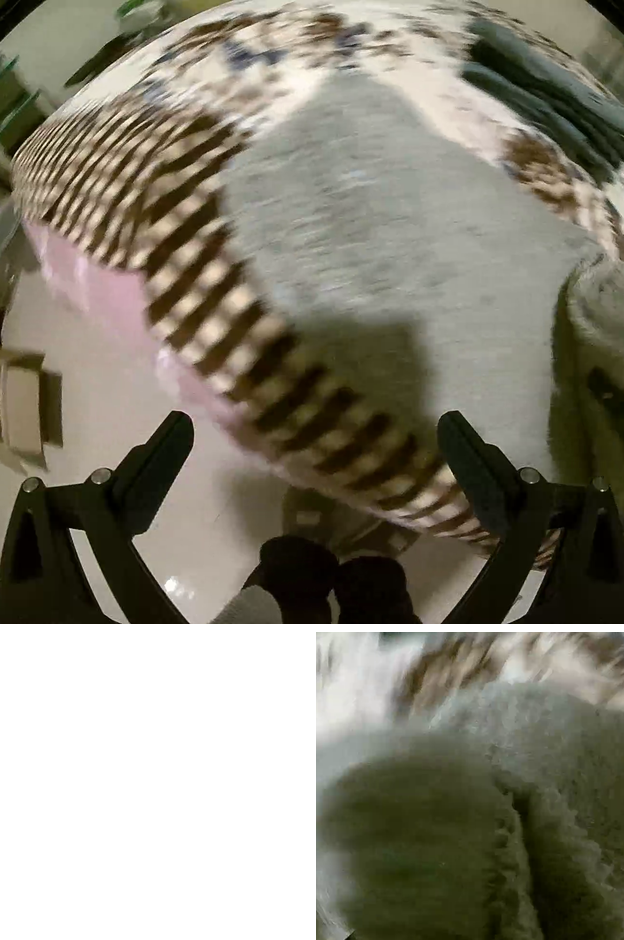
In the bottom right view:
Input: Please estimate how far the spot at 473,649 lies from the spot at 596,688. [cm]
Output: That's roughly 16.4 cm.
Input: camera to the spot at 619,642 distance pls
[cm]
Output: The depth is 26.3 cm.
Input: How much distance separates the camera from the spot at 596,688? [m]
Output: It's 0.233 m away.
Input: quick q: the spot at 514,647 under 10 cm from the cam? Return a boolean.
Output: false
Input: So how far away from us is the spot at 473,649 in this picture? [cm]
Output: It's about 30.0 cm away.
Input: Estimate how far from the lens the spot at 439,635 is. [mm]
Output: Depth: 340 mm.
